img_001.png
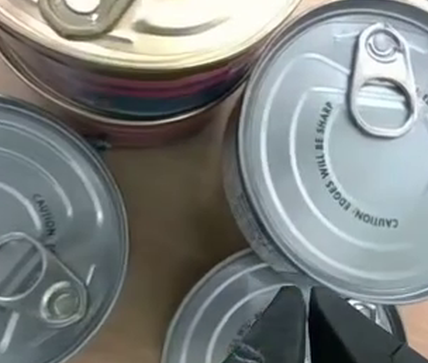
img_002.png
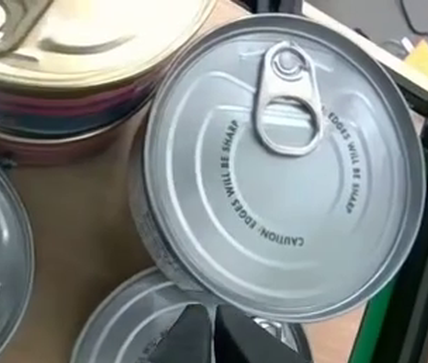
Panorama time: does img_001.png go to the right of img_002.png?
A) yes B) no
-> B)
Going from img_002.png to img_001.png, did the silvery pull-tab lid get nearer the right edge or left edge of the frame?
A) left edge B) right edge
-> B)
